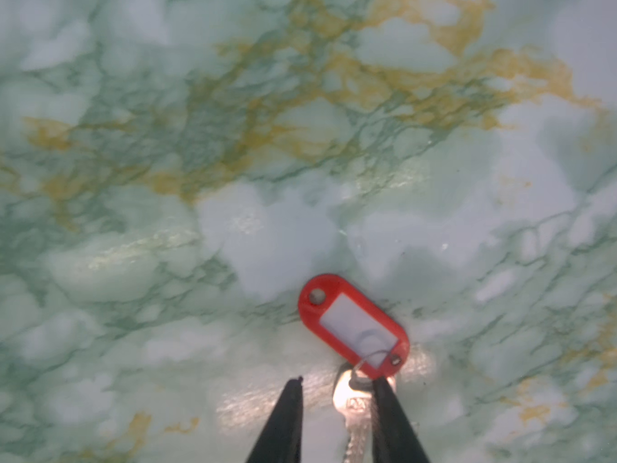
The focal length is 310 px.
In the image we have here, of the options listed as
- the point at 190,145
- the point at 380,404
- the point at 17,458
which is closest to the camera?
the point at 380,404

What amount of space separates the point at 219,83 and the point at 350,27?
0.147 feet

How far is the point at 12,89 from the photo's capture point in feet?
0.336

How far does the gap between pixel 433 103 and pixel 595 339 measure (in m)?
0.113

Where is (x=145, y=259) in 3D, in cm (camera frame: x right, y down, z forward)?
(-5.6, 0.9, 11.4)

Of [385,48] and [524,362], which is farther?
[524,362]

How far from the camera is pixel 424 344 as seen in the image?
0.119 m

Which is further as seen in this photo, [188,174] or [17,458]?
[17,458]

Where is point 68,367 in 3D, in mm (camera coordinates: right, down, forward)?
(-88, 47, 124)

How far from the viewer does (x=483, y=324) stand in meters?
0.116

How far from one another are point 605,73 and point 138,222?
0.548ft

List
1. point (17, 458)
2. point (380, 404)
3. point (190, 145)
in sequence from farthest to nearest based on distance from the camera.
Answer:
1. point (17, 458)
2. point (190, 145)
3. point (380, 404)

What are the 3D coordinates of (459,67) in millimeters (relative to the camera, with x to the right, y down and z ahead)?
(50, -51, 96)

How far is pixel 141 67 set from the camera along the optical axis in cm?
9.9

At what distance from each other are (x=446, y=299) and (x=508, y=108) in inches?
2.68

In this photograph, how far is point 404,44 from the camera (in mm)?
95

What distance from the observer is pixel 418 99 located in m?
0.098

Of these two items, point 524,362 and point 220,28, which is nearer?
point 220,28

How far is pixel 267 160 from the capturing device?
4.11 inches

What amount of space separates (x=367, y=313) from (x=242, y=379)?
0.179 ft

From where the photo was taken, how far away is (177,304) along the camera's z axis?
0.117m

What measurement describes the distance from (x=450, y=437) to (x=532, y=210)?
0.095 m

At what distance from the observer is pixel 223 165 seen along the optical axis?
0.105 metres
